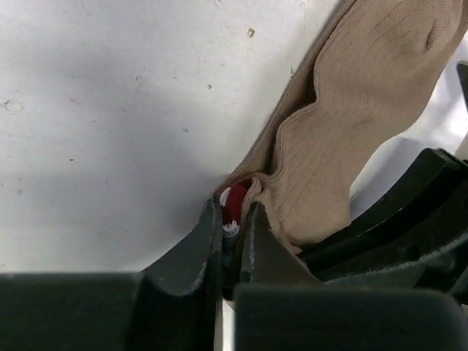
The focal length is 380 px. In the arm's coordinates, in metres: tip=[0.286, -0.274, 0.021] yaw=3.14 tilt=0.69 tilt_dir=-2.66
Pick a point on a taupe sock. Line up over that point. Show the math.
Taupe sock: at (382, 77)
Spot straight below the gripper: (227, 197)
Gap right in the picture ≈ 0.081 m
Gap up in the picture ≈ 0.036 m
Picture right, in the arm's axes = (cos(yaw), sin(yaw)) = (cos(3.14), sin(3.14)) = (-1.000, 0.002)
Picture up, in the arm's axes = (-sin(yaw), cos(yaw)) = (-0.002, -1.000)
Move = gap right × picture right + gap up × picture up = 0.081 × (-1.000, 0.002) + 0.036 × (-0.002, -1.000) = (-0.081, -0.036) m
New position = tip + move = (0.286, -0.274) + (-0.081, -0.036) = (0.205, -0.310) m
Distance to move = √((-0.081)² + (-0.036)²) = 0.089 m
Lined up to begin with (within 0.02 m)? 0.089 ≥ 0.02, so no
